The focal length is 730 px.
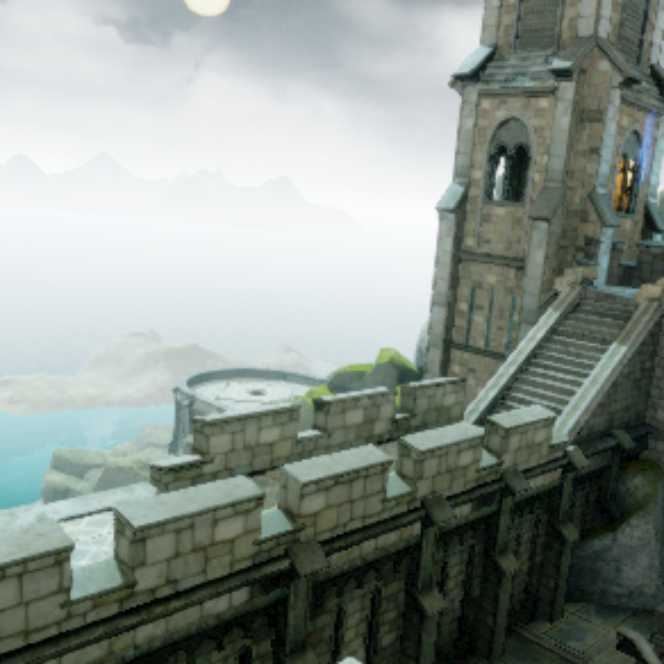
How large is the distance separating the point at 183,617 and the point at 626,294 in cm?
1754

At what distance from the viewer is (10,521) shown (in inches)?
515

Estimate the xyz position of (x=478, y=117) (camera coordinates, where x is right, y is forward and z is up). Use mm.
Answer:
(5607, 27197, 7951)

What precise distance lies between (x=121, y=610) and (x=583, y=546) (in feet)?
47.7

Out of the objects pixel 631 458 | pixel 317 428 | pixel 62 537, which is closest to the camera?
pixel 62 537

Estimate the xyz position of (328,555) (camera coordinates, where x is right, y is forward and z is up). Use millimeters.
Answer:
(-7, 12951, -4055)

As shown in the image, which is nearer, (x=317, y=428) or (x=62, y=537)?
(x=62, y=537)

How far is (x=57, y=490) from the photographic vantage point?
57.3m

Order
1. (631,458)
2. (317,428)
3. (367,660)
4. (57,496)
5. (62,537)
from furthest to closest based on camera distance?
(57,496), (631,458), (317,428), (367,660), (62,537)

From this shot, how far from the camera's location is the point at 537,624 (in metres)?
19.2

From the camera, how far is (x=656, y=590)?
20145mm

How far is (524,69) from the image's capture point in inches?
1018

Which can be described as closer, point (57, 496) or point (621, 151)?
point (621, 151)

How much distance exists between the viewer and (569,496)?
18932 millimetres

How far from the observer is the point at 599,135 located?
24295mm

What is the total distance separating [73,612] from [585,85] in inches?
883

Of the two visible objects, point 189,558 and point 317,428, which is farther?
point 317,428

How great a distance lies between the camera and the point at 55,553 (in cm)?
963

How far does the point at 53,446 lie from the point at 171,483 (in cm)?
6748

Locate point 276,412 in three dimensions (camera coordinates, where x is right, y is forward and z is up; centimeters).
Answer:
(-114, 1619, -183)

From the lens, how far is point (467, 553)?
54.3 feet

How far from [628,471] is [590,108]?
1241 cm

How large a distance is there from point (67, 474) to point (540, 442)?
50828 mm
